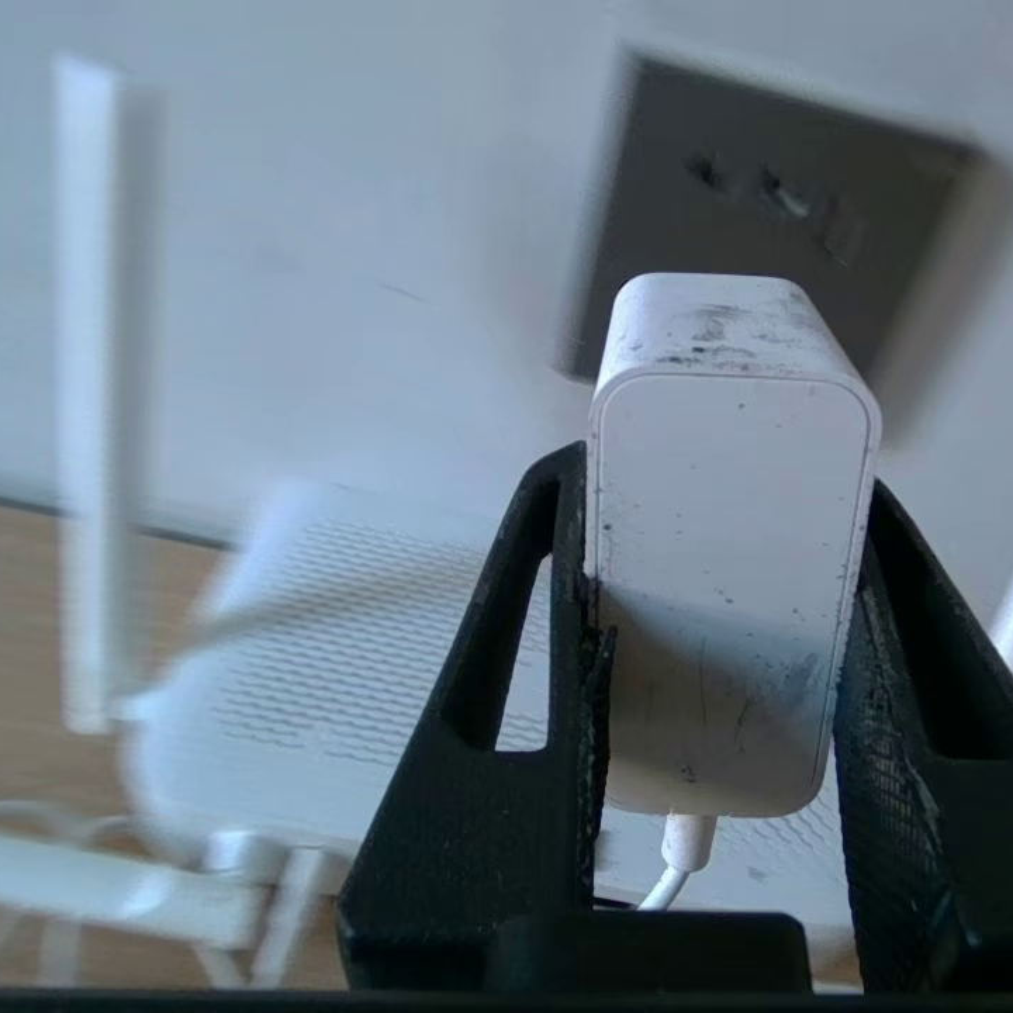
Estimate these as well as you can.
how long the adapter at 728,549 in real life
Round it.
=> 7 centimeters
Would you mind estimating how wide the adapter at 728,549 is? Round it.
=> 3 centimeters
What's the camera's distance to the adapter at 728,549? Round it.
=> 10 centimeters
